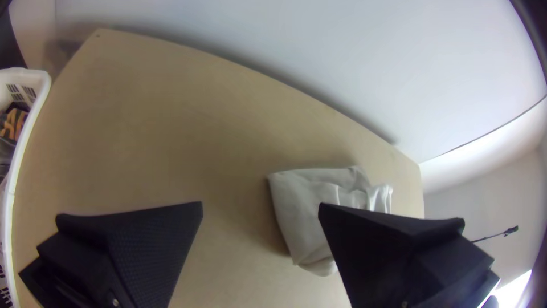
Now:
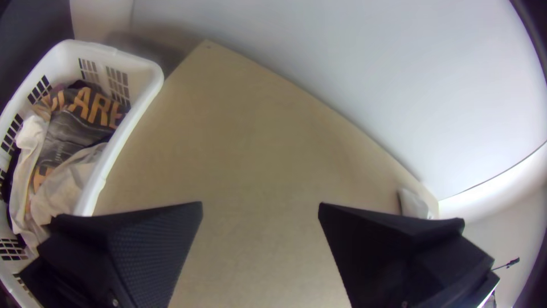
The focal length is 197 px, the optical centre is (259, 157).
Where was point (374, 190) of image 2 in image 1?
[313, 164]
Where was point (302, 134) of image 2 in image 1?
[190, 105]
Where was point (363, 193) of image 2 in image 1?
[293, 170]
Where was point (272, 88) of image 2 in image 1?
[159, 58]
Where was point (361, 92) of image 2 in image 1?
[290, 40]
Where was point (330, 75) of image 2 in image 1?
[245, 27]
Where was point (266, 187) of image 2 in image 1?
[134, 181]
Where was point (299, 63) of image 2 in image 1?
[206, 22]
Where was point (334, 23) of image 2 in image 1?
out of view
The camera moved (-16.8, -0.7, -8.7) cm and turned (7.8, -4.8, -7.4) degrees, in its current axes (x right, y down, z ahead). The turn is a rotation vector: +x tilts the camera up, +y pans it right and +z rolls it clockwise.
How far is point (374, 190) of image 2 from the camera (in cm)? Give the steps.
Same point in image 1: (313, 164)
Lens distortion: too large to triangulate
Estimated depth: about 44.7 cm
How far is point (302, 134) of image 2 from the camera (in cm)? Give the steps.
Same point in image 1: (190, 105)
Lens distortion: too large to triangulate
Estimated depth: about 40.5 cm
